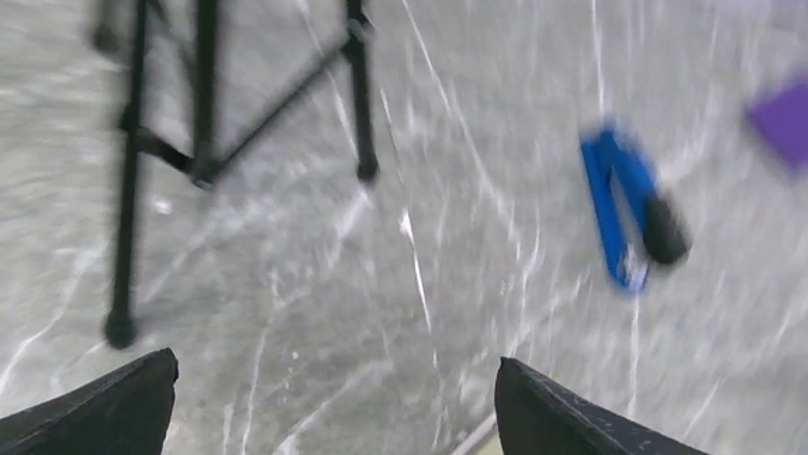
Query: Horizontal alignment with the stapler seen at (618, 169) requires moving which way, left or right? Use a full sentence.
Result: Aligning the TCP with the stapler seen at (618, 169) requires a shift to the right.
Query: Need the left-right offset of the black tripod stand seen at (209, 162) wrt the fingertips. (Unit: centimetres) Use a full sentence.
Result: The off-center distance of the black tripod stand from the gripper centerline is 9.2 centimeters to the left.
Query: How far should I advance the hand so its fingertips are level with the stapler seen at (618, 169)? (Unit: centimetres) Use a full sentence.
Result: Counting only the direction the gripper points, the stapler seen at (618, 169) is ahead of the jaw tips by 30.0 centimeters.
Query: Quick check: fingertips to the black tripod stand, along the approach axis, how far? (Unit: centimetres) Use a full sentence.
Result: Along where the gripper points, the separation between its tips and the black tripod stand is 21.2 centimeters.
